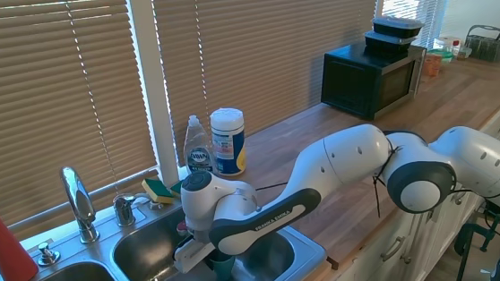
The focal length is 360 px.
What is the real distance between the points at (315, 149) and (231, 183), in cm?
22.2
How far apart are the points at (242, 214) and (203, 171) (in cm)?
14.1
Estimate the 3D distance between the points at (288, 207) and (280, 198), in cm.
2.6
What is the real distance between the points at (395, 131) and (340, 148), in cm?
15.4
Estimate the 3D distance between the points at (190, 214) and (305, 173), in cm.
29.5
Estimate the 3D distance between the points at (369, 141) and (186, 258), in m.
0.53
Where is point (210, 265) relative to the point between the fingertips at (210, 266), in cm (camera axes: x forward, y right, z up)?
-2.4, 0.3, 1.0
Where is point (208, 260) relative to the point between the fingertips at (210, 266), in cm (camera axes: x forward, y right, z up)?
-4.2, 0.1, 2.8
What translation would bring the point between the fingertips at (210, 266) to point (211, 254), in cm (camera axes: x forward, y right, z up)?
-4.3, 1.1, 4.6
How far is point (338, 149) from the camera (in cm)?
71.4
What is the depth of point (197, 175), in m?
0.83
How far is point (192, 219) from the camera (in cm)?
85.9
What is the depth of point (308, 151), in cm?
75.2
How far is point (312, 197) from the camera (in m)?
0.72
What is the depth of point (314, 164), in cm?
72.8
